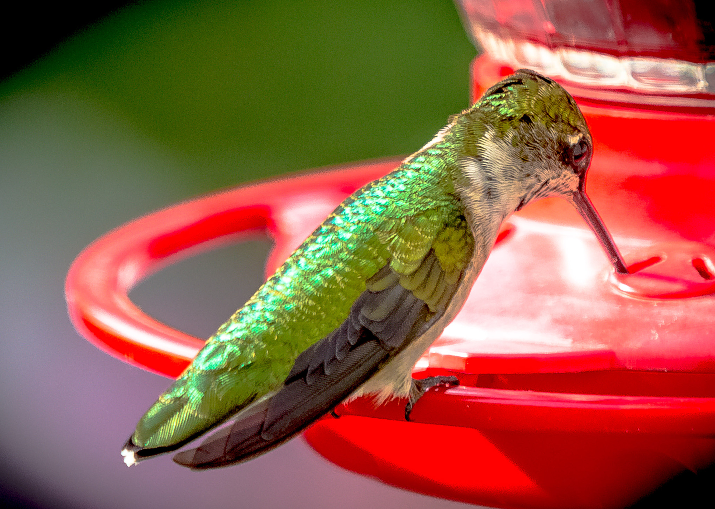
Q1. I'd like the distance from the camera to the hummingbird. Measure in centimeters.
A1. About 19.2 centimetres.

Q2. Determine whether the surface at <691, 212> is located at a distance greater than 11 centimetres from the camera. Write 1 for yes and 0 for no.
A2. 1

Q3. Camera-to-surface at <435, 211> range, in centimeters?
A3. About 19.8 centimetres.

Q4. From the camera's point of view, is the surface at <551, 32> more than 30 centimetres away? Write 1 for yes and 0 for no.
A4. 0

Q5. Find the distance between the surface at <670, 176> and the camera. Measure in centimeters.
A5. About 19.9 centimetres.

